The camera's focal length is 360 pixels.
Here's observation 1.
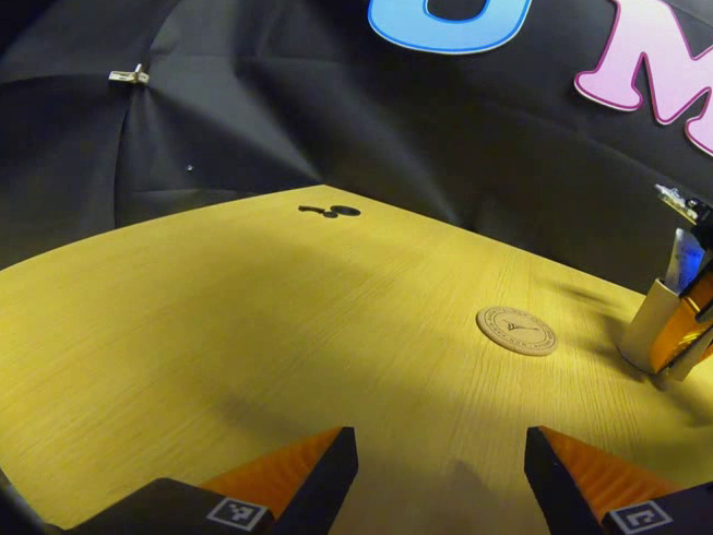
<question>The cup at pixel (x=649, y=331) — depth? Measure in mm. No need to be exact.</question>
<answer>267</answer>
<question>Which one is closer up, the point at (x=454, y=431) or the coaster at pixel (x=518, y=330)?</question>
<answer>point at (x=454, y=431)</answer>
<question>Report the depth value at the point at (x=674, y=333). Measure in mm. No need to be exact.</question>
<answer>228</answer>
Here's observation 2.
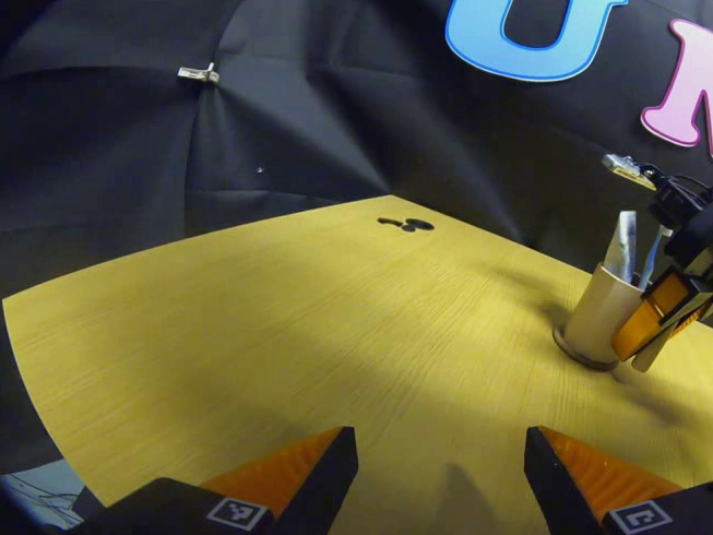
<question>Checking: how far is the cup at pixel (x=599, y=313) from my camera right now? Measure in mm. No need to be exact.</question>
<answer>282</answer>
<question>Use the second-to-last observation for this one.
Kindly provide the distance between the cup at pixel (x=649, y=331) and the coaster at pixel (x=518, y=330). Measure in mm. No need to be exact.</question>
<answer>152</answer>
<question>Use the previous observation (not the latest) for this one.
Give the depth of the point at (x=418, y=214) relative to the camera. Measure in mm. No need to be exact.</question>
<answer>674</answer>
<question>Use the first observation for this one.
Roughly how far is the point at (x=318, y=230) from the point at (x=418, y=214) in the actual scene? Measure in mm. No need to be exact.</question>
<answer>271</answer>
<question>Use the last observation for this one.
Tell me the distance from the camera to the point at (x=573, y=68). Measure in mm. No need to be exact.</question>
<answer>417</answer>
